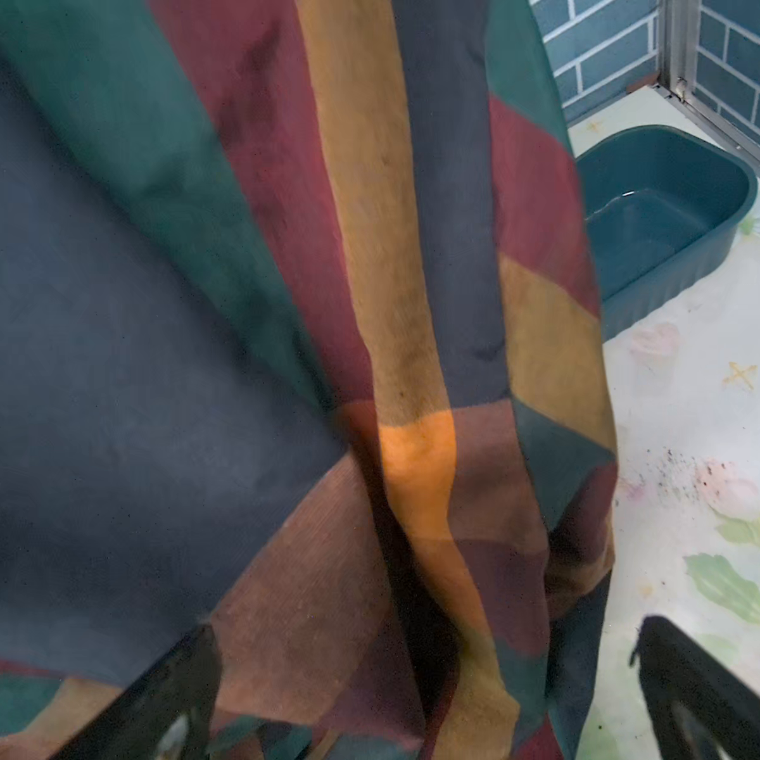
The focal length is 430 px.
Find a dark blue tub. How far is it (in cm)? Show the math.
Pixel: (669, 191)
Opposite edges: (660, 125), (684, 288)
Span in pixels = √((684 - 660)² + (288 - 125)²) = 165 px
Actual span ≈ 16.1 cm
Depth = focal length · actual span / span in pixels = 430 · 16.1 / 165 = 42.0 cm
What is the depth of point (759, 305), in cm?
36.1
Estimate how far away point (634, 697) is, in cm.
27.3
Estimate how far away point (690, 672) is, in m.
0.076
